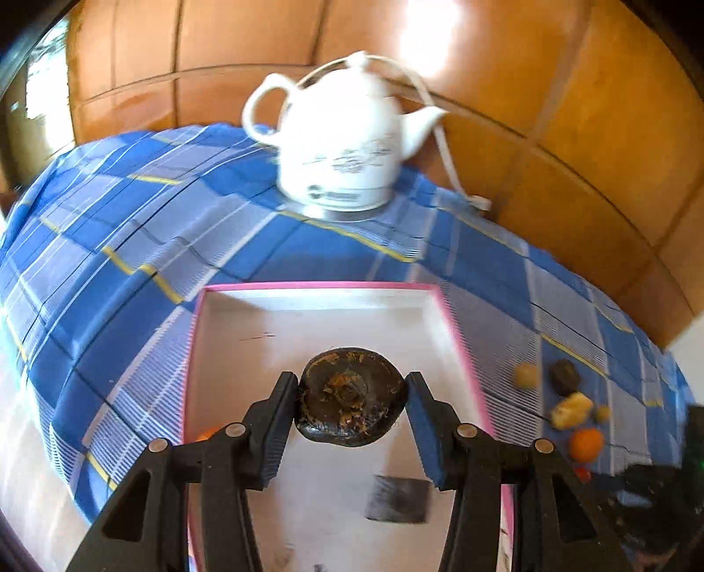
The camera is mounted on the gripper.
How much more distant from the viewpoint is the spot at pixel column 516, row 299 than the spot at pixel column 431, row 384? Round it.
10 cm

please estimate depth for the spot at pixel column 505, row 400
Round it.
20 cm

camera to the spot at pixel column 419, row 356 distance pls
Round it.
21 cm

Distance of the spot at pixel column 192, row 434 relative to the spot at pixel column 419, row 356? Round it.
17 cm

